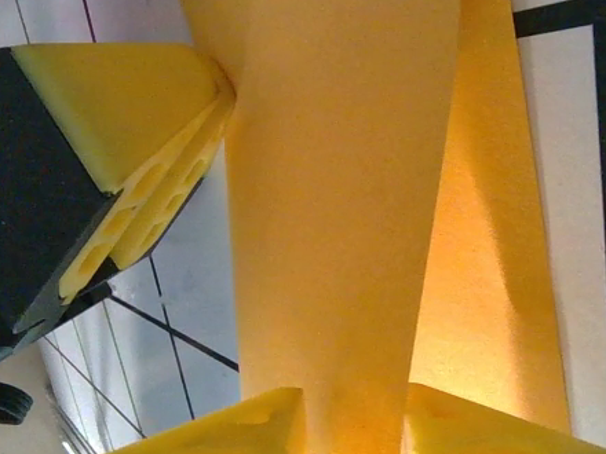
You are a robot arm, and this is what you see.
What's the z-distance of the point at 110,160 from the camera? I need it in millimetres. Approximately 110 millimeters
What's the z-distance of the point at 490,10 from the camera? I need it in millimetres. Approximately 84 millimeters
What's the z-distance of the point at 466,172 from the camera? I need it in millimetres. Approximately 97 millimeters
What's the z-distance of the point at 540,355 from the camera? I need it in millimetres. Approximately 96 millimeters
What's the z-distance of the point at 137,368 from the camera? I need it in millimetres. Approximately 317 millimeters
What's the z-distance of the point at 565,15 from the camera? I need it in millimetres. Approximately 76 millimeters
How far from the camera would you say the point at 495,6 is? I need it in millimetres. Approximately 83 millimeters
